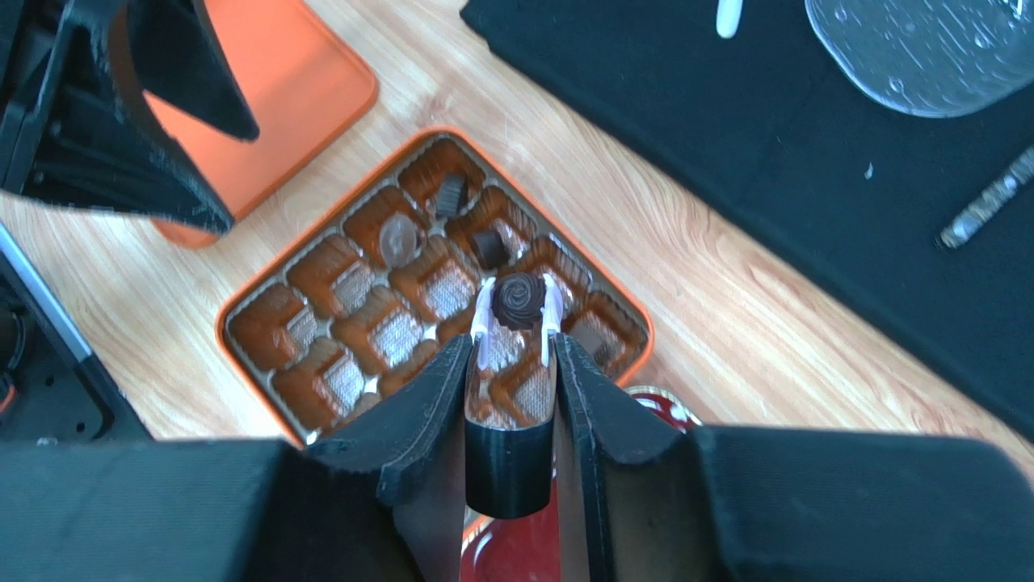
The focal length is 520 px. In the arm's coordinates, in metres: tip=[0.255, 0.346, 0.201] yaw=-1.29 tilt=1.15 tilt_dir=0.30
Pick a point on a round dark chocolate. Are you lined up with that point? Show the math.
Round dark chocolate: at (519, 298)
Spot straight below the gripper: (529, 393)
Gap right in the image ≈ 0.004 m
Gap up in the image ≈ 0.010 m
Image right, in the arm's axes = (cos(yaw), sin(yaw)) = (cos(-1.29), sin(-1.29)) = (0.277, -0.961)
Image up, in the arm's axes = (-sin(yaw), cos(yaw)) = (0.961, 0.277)
Move = gap right · image right + gap up · image up = 0.004 · (0.277, -0.961) + 0.010 · (0.961, 0.277) = (0.011, -0.001) m
New position = tip + move = (0.255, 0.346) + (0.011, -0.001) = (0.266, 0.345) m
Length of the move = √(0.011² + (-0.001)²) = 0.011 m
Lined up (within 0.02 m)? 0.011 < 0.02, so yes
